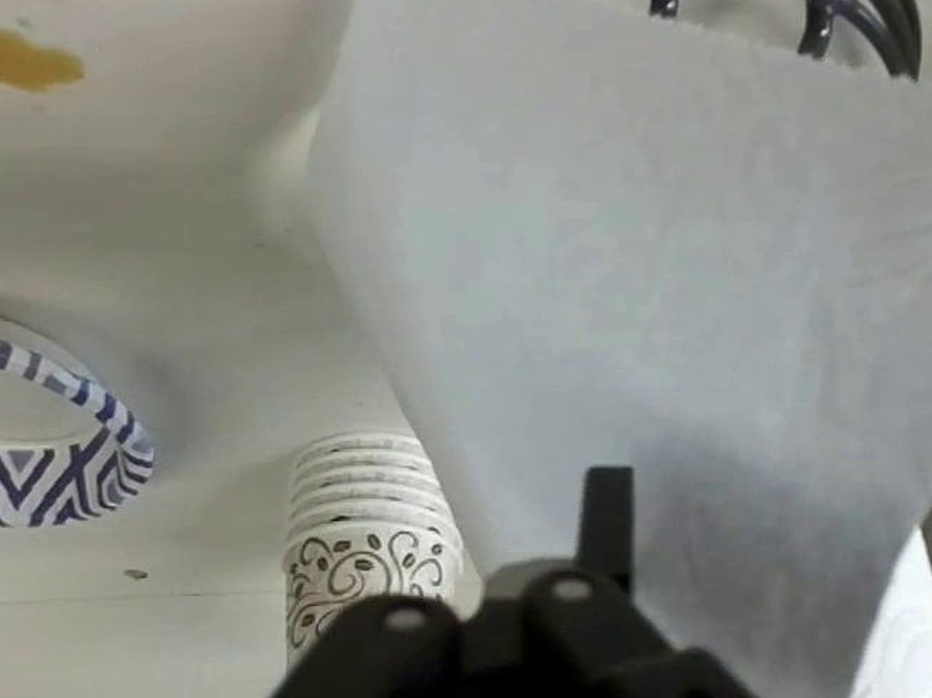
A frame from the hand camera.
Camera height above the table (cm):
28.8
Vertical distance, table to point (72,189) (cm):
0.0
